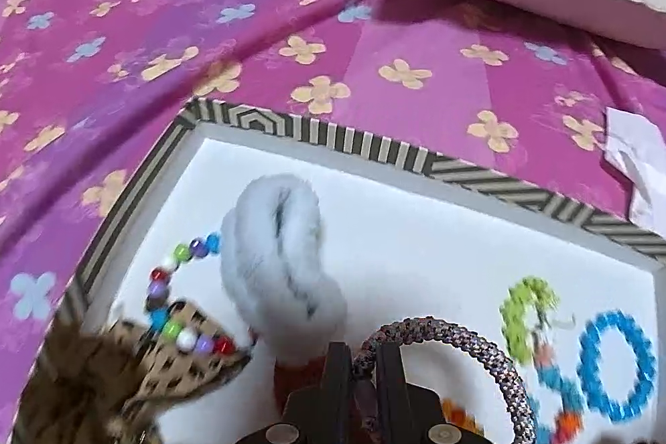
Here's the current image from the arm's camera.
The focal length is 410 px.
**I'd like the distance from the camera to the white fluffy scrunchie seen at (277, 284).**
That's 15 centimeters.

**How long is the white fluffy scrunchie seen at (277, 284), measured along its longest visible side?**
around 8 centimeters

